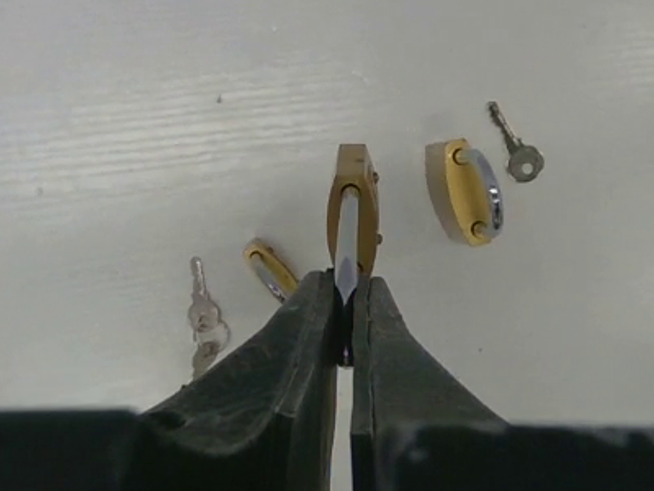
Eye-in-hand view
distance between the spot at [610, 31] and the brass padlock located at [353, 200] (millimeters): 239
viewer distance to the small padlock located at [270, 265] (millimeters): 330
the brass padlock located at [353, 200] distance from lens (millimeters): 170
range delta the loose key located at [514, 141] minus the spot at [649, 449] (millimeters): 309
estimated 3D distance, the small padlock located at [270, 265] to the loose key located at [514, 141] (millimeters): 133
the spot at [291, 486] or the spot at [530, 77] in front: spot at [291, 486]
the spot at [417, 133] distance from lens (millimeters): 339
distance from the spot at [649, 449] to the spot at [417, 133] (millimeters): 314
